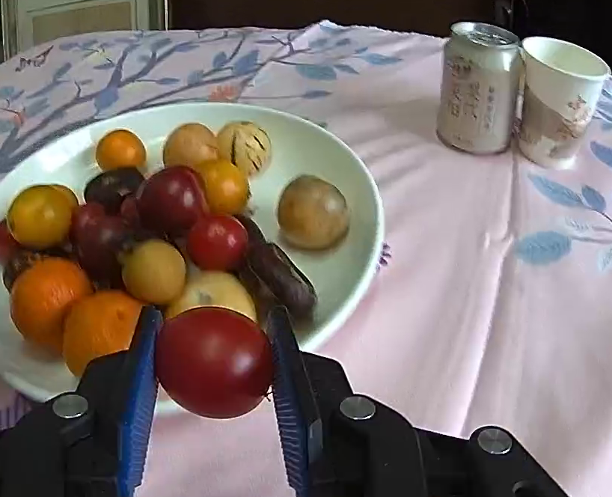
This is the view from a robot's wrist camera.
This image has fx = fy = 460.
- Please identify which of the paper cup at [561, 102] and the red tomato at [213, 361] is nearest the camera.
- The red tomato
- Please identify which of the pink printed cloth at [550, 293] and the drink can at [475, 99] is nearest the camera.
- The pink printed cloth
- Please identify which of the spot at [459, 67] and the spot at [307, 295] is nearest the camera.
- The spot at [307, 295]
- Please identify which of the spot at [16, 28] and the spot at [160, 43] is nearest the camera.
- The spot at [160, 43]
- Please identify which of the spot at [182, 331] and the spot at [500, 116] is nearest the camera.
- The spot at [182, 331]
